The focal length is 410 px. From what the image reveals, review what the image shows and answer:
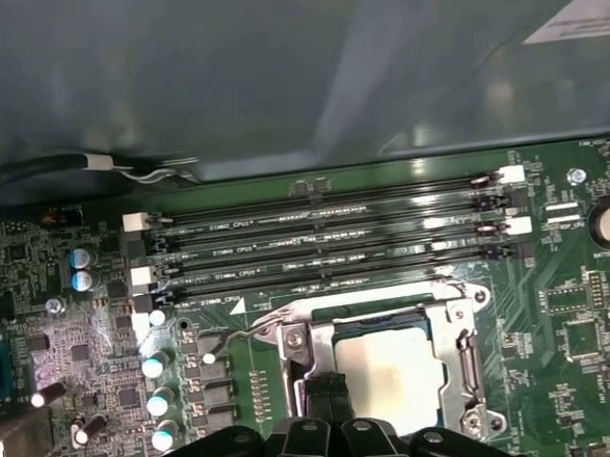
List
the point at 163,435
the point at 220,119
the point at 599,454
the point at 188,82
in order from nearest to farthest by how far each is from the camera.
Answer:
the point at 188,82, the point at 220,119, the point at 163,435, the point at 599,454

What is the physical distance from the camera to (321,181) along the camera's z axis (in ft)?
0.570

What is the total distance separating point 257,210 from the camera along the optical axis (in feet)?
0.561

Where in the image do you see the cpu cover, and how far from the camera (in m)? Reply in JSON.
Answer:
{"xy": [462, 351], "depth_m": 0.172}

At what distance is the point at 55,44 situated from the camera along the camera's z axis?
6.4 cm

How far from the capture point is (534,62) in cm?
8.8

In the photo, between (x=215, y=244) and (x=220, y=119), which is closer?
(x=220, y=119)

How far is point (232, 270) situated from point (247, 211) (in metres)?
0.025

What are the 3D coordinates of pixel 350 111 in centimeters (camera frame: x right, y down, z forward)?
(1.2, -3.1, 11.0)

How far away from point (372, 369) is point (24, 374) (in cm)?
14.1

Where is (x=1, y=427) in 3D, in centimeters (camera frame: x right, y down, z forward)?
(-10.9, 7.2, 14.5)

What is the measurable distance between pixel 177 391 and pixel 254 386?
0.104ft

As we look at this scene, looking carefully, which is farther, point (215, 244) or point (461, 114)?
point (215, 244)

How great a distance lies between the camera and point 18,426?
0.477ft

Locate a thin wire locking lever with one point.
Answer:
(244, 335)

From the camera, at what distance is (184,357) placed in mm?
168

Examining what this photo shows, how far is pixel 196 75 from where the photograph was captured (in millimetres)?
81

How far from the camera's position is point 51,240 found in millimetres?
166

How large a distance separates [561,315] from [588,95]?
0.340 feet
